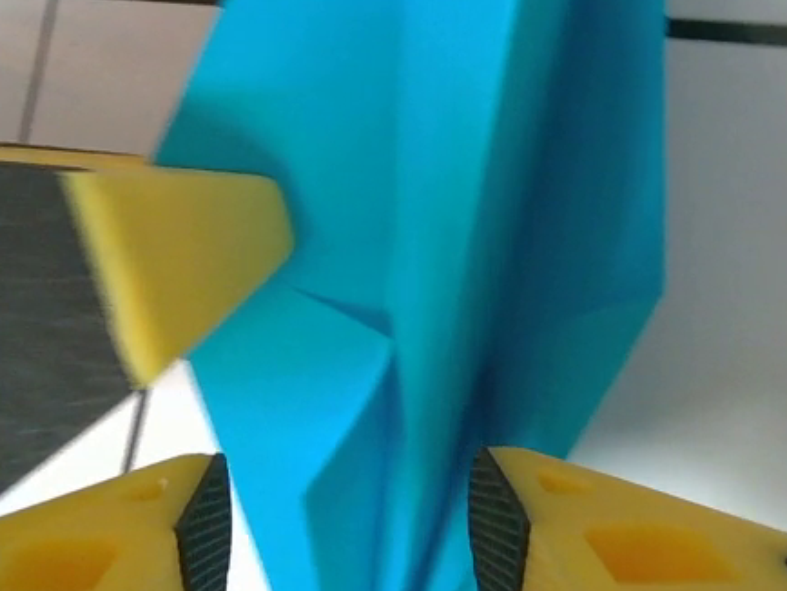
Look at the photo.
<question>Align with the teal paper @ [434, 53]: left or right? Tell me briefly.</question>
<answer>Right, as far as I can tell.</answer>
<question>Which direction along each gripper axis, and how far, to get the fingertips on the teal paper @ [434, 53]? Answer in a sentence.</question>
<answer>It's 13 mm to the right, 47 mm up and 40 mm forward.</answer>
